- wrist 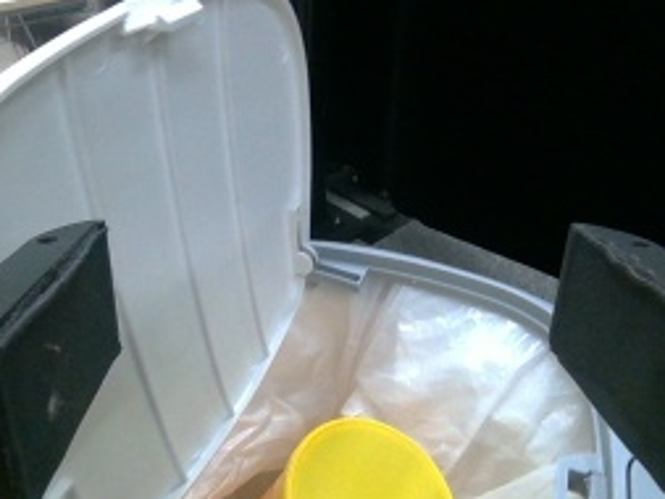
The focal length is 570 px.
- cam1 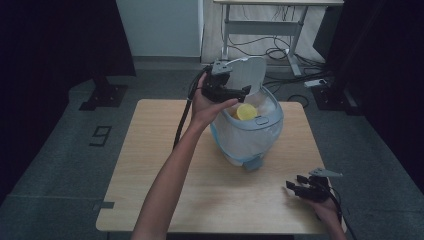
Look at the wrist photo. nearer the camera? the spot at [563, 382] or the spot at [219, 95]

The spot at [219, 95].

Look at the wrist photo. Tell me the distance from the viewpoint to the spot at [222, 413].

218mm.

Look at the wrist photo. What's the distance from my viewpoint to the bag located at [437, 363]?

262mm.

